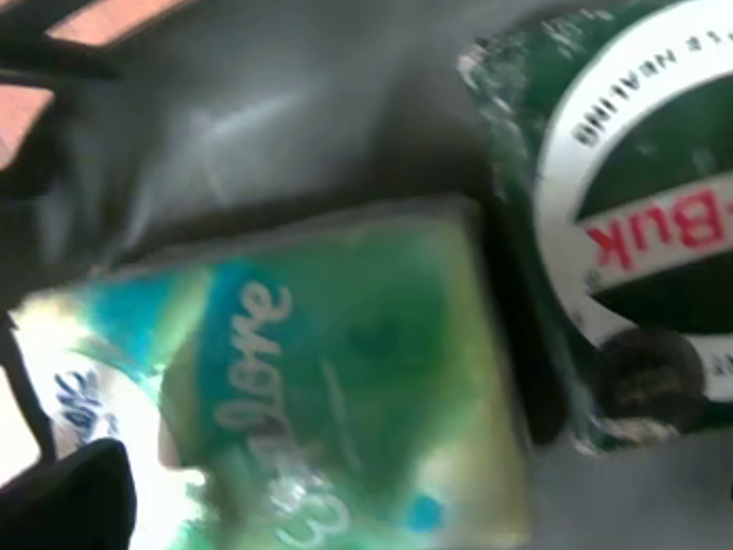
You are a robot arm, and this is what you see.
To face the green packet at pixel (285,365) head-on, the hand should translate 2.0 cm to the left and 1.1 cm up.
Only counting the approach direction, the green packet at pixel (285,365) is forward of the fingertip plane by 1.1 cm.
